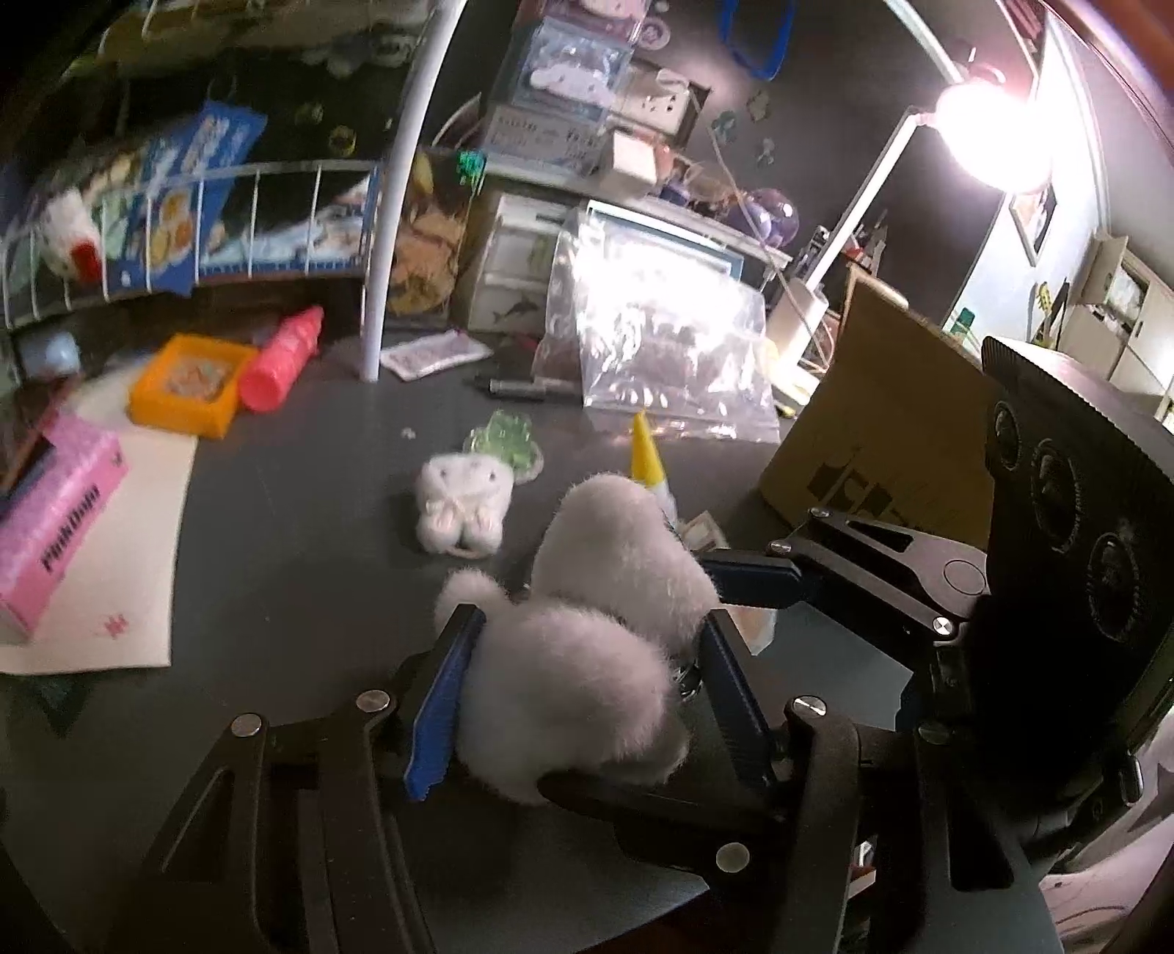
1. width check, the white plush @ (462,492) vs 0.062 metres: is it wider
nope
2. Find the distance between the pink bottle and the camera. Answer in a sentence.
The pink bottle has a depth from the camera of 0.205 metres.
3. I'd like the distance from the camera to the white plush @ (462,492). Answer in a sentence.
The camera is separated from the white plush @ (462,492) by 0.193 metres.
